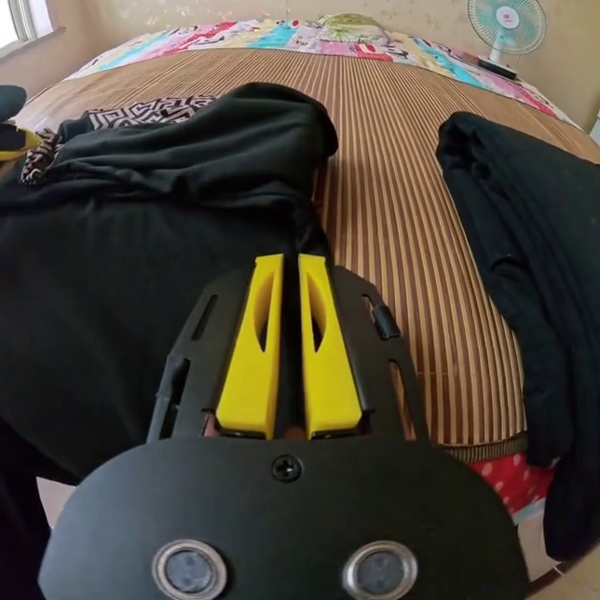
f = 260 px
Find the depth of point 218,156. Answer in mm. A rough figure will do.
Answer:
253 mm
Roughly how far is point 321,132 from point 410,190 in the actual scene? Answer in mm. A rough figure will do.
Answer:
133 mm
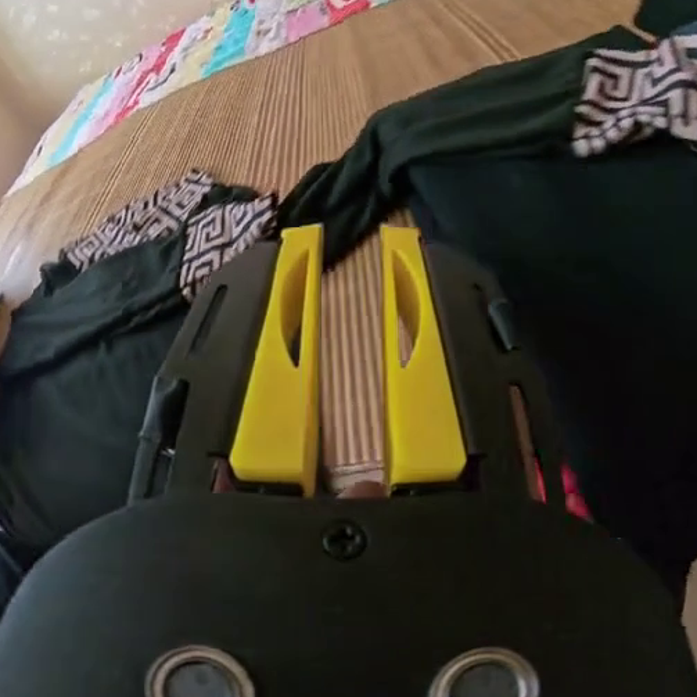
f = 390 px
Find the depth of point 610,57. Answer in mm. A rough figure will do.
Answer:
250 mm
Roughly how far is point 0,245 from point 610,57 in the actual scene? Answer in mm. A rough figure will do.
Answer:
1632 mm
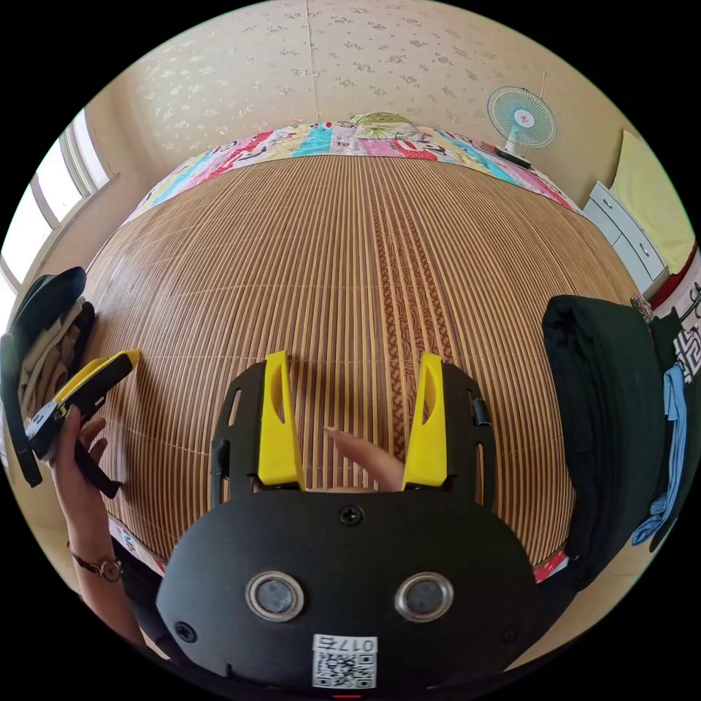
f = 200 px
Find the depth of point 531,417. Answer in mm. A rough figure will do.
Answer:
181 mm
